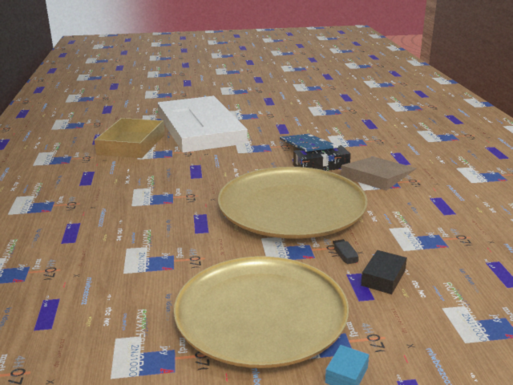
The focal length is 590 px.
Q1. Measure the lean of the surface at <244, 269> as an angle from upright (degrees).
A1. 65

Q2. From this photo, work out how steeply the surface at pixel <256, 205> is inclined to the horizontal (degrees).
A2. 0

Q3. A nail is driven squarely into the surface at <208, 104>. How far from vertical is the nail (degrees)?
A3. 0

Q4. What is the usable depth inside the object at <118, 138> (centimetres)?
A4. 2.4

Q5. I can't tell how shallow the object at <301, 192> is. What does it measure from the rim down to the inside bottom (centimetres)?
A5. 1.5

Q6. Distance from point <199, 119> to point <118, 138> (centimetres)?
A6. 14.1

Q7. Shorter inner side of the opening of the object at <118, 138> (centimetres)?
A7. 7.4

